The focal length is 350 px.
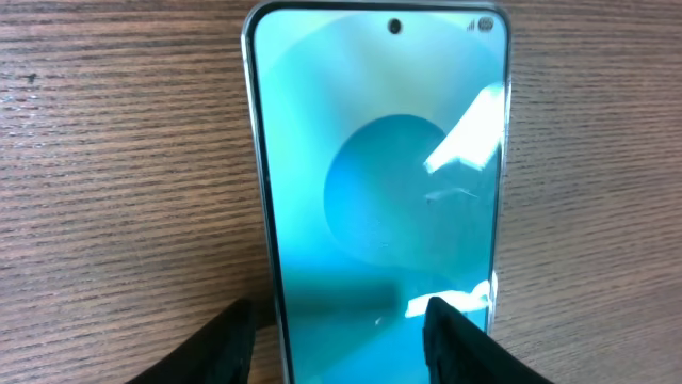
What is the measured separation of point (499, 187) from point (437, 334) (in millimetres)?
57

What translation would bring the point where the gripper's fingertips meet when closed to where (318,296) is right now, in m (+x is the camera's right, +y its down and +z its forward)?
(-0.005, -0.006, -0.002)

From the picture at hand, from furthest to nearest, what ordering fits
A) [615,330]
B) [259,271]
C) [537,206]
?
[615,330], [537,206], [259,271]

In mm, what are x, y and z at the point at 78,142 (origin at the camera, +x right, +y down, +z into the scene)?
(-58, -11, 76)

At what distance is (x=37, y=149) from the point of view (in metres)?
0.07

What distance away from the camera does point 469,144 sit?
0.314 feet

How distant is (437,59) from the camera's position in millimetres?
86

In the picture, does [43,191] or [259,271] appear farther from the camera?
[259,271]

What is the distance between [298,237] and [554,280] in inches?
4.35

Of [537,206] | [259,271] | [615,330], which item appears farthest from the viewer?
[615,330]

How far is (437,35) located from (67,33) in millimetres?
81

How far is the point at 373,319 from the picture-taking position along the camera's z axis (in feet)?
0.33

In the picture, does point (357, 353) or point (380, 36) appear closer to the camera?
point (380, 36)

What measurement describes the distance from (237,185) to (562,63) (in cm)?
10.9

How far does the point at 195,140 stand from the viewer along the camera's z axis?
83mm

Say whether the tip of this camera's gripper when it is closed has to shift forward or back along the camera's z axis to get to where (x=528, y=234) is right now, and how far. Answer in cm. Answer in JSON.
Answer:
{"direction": "forward", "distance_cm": 3.0}

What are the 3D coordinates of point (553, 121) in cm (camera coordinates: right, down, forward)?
(7.2, -2.4, 11.7)

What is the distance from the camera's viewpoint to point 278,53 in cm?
7.6

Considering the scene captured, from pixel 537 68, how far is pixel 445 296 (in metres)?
0.08

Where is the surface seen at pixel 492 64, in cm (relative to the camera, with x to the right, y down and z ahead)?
(4.0, -3.4, 9.1)

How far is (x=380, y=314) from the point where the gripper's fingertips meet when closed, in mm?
14

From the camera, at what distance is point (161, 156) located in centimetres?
8.2

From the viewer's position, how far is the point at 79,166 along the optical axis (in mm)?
77

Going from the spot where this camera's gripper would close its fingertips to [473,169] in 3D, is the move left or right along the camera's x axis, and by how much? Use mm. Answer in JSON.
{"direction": "right", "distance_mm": 39}

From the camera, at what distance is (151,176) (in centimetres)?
8.2

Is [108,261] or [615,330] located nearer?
[108,261]

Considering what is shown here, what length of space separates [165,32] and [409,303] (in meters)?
0.09
